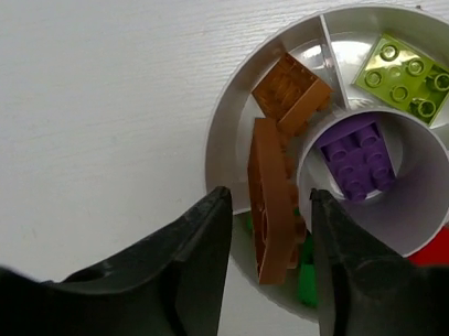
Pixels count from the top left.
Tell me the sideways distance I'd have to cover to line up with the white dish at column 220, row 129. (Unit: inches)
1.0 in left, more or less.

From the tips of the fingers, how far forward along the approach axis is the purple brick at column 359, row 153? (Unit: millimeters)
Still 55 mm.

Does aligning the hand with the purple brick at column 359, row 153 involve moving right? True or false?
true

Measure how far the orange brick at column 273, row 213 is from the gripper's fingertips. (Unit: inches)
The gap is 0.2 in.

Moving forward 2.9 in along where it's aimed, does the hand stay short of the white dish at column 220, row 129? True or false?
false

